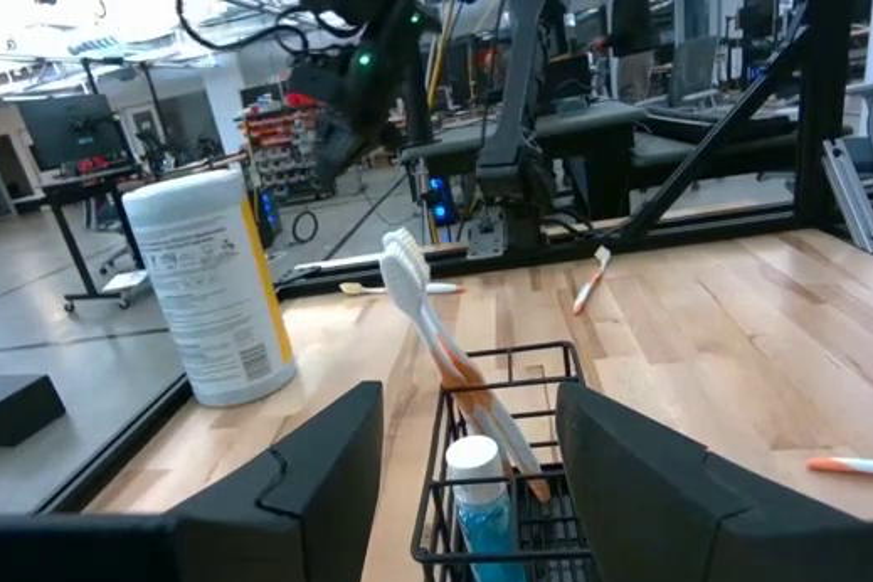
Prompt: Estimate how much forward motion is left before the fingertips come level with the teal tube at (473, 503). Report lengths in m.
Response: Looks like 0.095m.

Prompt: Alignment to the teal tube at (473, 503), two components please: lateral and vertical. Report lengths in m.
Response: Just 0.012m right and 0.104m down.

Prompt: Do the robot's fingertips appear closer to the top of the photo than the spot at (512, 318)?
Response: No.

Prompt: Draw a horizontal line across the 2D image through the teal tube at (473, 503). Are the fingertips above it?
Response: Yes.

